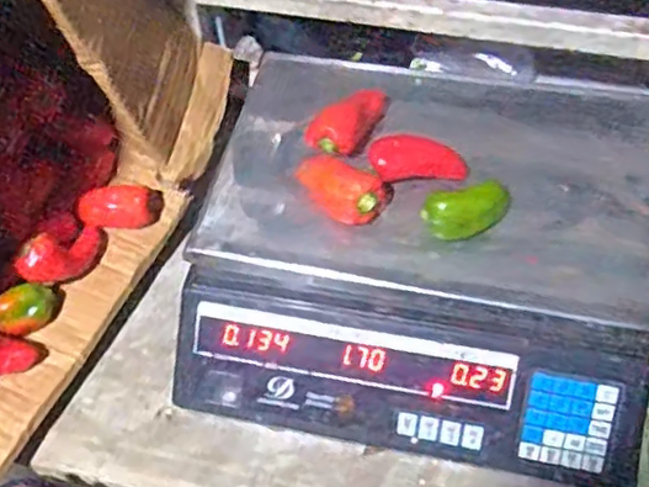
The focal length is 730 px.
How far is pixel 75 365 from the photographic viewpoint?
1.911 feet

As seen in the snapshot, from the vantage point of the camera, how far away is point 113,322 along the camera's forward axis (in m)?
0.634

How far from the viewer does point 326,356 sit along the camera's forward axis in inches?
21.37

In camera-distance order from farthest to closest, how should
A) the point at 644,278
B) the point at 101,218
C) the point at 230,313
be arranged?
the point at 101,218 → the point at 230,313 → the point at 644,278

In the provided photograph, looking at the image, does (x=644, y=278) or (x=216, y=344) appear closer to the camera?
(x=644, y=278)

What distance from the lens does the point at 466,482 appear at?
54.4cm

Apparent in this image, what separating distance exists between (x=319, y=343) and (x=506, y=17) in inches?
12.80

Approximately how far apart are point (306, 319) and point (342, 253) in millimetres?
56

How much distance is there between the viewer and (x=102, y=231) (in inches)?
25.48

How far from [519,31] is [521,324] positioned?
27.1 cm

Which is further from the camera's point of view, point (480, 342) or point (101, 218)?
point (101, 218)

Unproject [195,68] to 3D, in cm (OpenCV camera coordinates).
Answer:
(-12.5, -16.8, 70.0)

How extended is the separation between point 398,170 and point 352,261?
0.078 meters

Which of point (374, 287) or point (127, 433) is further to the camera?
point (127, 433)

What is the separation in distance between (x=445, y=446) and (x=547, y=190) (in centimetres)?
20.6

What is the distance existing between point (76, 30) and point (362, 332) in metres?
0.303

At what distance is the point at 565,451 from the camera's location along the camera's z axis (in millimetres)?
522

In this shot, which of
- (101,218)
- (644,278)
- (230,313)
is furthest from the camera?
(101,218)

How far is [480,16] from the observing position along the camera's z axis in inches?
25.01

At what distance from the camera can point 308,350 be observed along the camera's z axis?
1.789 ft

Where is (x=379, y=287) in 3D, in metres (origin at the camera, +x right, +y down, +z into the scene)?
(0.040, 0.032, 0.527)

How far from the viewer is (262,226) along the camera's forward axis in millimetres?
549

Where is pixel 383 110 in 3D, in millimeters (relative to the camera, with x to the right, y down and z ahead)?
(48, -109, 600)
